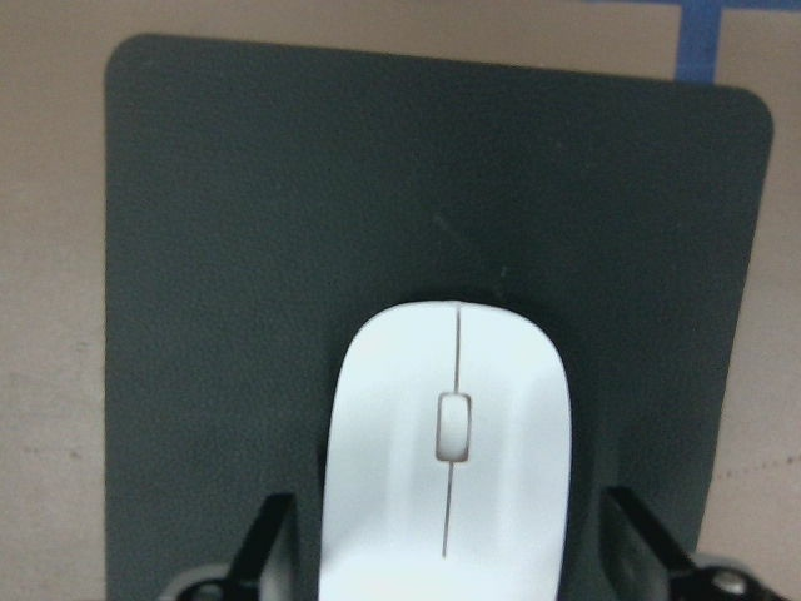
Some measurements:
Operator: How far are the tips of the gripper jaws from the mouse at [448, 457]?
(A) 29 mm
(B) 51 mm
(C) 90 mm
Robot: (A)
